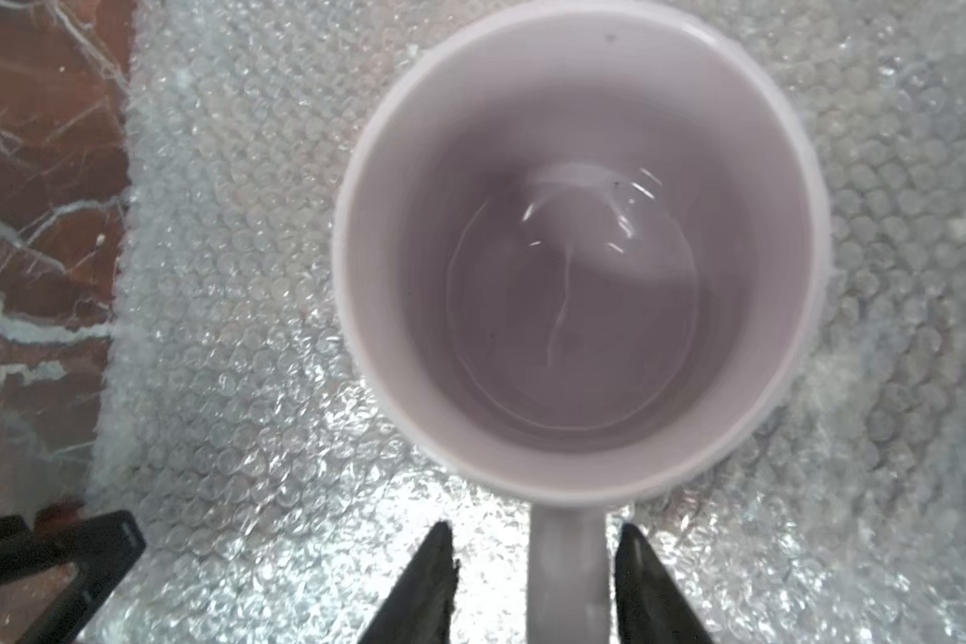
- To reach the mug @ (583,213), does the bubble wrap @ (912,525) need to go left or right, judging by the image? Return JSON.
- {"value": "left"}
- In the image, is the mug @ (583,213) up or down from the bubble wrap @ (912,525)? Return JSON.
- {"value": "up"}
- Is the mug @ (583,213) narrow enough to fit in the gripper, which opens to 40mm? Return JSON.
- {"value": false}
